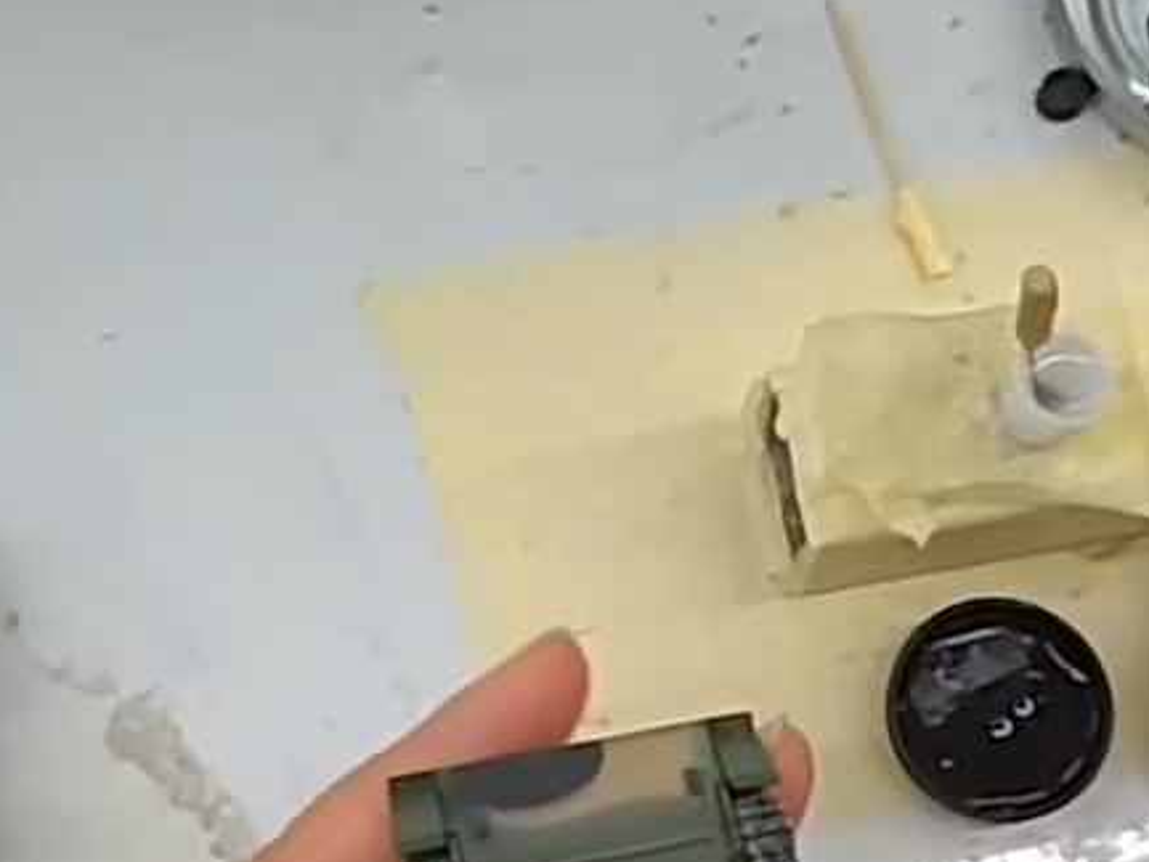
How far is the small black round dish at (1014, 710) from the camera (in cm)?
26.9
